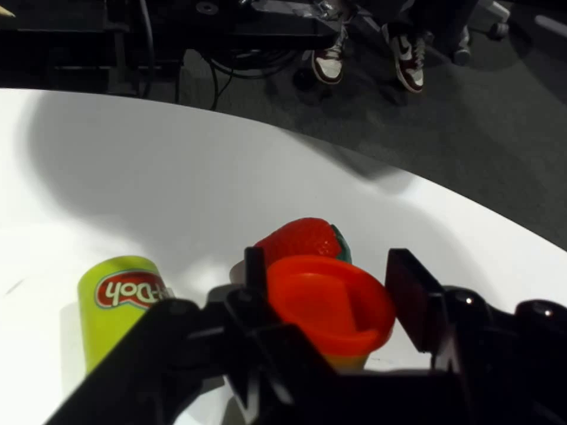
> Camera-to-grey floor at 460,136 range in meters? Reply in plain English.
Approximately 1.62 m.
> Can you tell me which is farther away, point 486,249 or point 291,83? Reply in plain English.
Point 291,83, it's more distant.
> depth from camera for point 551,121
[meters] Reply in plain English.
I'd say 1.80 m.
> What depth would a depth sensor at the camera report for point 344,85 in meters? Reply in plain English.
Close to 1.64 m.
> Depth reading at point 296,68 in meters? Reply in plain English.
1.64 m, roughly.
